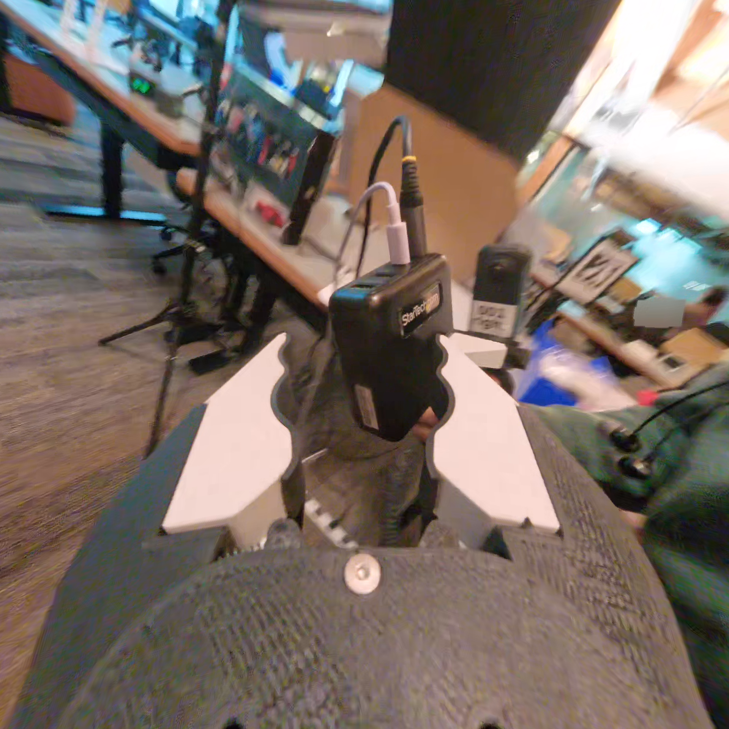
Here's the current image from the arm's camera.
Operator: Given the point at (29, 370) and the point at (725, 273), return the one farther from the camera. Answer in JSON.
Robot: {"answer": "point at (725, 273)"}
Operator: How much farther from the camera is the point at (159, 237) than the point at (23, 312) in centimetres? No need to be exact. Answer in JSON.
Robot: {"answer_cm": 72}
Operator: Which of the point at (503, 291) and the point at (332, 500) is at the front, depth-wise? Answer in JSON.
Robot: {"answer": "point at (503, 291)"}
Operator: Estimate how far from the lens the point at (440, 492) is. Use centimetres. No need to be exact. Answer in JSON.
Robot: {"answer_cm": 7}
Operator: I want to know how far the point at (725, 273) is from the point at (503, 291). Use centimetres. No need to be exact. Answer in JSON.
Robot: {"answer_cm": 697}
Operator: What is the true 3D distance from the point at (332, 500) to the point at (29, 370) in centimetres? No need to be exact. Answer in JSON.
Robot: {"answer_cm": 108}
